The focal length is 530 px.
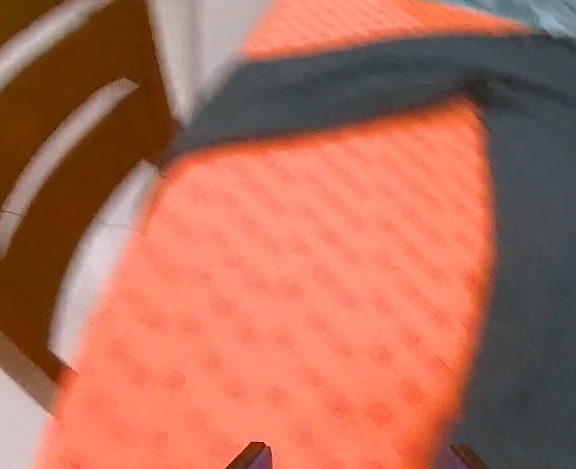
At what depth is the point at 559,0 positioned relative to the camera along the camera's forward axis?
0.684 meters

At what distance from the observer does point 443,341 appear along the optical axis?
0.797 feet

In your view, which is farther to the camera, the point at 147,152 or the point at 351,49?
the point at 147,152

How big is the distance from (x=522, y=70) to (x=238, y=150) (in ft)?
0.910

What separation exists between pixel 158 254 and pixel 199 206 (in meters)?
0.040

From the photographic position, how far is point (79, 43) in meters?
0.505

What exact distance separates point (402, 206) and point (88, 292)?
1.091 metres

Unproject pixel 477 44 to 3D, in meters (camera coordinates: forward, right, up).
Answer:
(0.470, 0.177, 0.192)

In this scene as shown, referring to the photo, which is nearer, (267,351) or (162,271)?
(267,351)

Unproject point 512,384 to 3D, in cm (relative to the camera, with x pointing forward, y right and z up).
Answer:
(22.3, 10.5, -6.9)

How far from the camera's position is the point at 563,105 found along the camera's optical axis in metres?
0.411

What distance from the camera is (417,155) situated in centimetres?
34.5

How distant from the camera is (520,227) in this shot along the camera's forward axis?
29.7cm

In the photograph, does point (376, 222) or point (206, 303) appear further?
point (376, 222)

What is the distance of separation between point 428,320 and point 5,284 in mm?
352

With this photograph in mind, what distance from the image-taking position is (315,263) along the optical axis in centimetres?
27.3

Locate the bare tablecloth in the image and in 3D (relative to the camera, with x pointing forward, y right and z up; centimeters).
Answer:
(296,274), at (26.8, 0.4, -2.0)

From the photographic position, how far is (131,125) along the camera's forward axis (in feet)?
2.004
